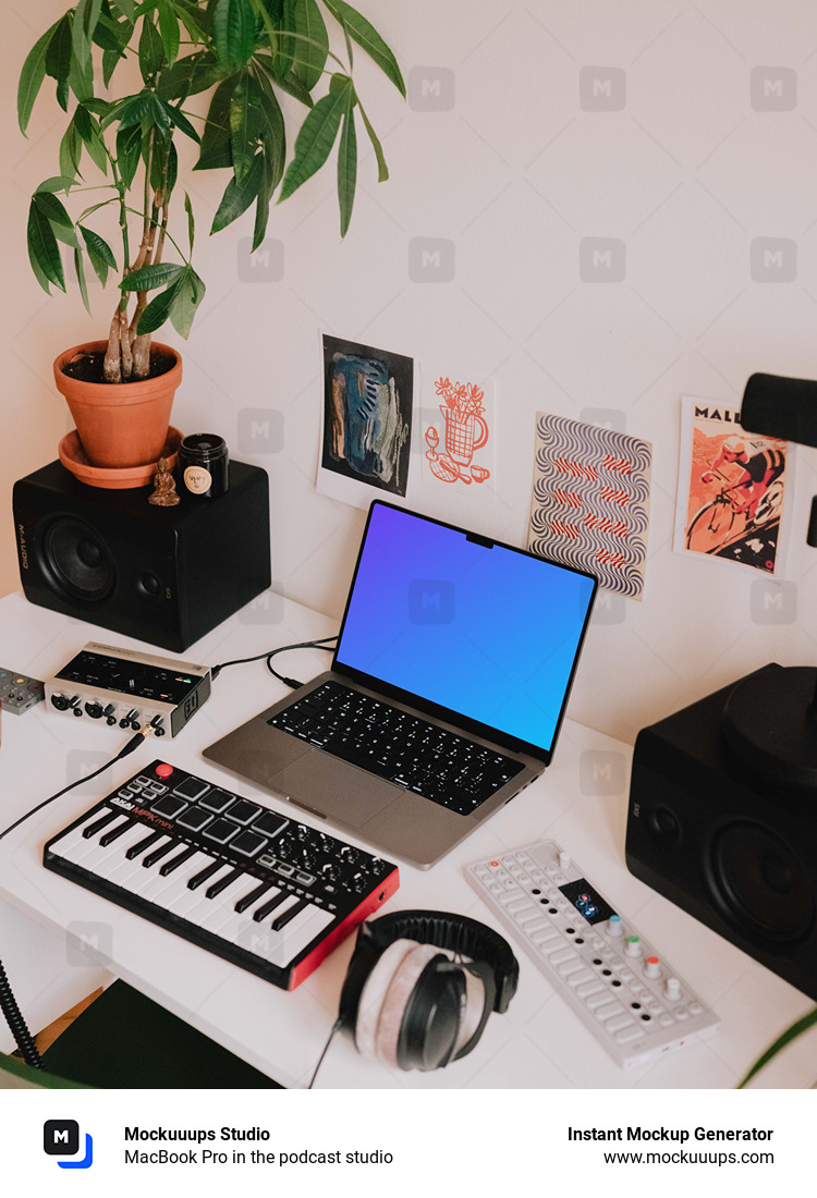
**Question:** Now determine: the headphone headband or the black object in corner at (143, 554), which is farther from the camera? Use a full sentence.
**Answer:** Of the headphone headband and the black object in corner at (143, 554), the camera is farther from the black object in corner.

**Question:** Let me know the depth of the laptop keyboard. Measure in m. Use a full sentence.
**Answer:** As far as I can tell, the laptop keyboard is 1.89 metres from the camera.

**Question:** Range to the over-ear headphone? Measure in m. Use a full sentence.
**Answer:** The camera sees the over-ear headphone at a depth of 1.48 metres.

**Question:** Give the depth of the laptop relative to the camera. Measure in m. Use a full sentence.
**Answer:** The camera sees the laptop at a depth of 1.95 metres.

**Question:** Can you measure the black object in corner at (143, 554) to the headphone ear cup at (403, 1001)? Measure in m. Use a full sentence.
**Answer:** The straight-line distance between the black object in corner at (143, 554) and the headphone ear cup at (403, 1001) is 0.77 metres.

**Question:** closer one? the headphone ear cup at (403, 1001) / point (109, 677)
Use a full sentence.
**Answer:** Between the headphone ear cup at (403, 1001) and point (109, 677), the one more in the foreground is the headphone ear cup at (403, 1001).

